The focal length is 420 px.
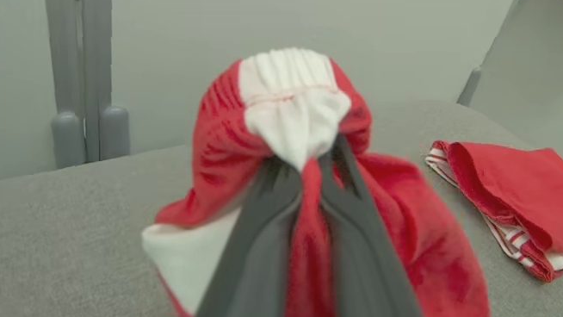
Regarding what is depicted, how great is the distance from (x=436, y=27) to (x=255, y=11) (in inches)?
18.98

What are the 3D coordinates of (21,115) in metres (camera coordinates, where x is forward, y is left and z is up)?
(0.593, 0.368, 0.061)

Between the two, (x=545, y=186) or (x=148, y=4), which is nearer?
(x=545, y=186)

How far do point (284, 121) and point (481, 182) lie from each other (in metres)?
0.384

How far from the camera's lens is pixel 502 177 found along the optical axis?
425 millimetres

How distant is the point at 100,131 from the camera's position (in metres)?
0.673

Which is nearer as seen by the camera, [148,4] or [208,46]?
[148,4]

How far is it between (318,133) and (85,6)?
21.98 inches

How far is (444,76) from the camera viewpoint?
1.074m

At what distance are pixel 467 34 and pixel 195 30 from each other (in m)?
0.720

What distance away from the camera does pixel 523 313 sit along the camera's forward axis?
344 millimetres

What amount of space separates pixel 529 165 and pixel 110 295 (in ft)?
1.411

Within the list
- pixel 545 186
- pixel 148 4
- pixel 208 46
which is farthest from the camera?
pixel 208 46

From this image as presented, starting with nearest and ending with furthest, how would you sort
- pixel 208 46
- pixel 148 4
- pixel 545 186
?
pixel 545 186 → pixel 148 4 → pixel 208 46

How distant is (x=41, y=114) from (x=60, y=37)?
0.407 feet

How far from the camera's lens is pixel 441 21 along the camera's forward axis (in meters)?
0.925

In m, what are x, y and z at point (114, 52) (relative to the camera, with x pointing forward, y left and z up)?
(0.601, 0.243, 0.155)

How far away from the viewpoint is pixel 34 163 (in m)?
0.651

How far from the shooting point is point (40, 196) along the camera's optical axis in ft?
1.131

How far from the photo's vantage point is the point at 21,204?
33.6cm

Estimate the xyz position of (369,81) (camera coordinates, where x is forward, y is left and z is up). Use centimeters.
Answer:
(93.2, -20.2, 17.7)

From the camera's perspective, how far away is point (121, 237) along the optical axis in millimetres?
324
